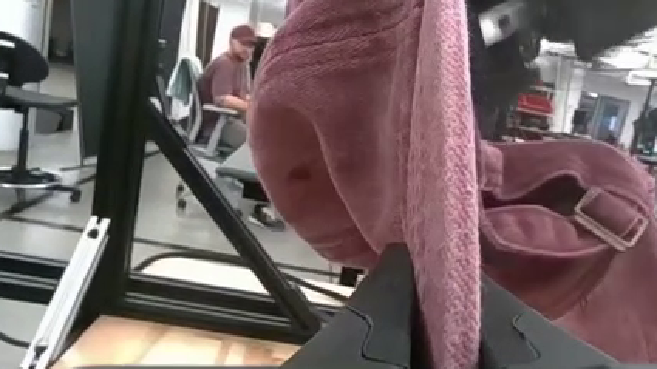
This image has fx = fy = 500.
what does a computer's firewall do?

it filters network traffic to block unwanted connections.

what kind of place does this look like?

an indoor workshop or lab

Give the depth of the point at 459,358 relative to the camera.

68 mm.

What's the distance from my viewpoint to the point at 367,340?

65 mm.

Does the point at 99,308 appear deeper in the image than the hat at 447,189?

Yes.

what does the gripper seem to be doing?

it seems to be picking up or moving a dusty pink cap.

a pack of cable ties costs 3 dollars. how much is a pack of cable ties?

a pack of cable ties costs 3 dollars.

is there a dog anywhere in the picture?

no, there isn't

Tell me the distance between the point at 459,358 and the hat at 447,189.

25 mm.

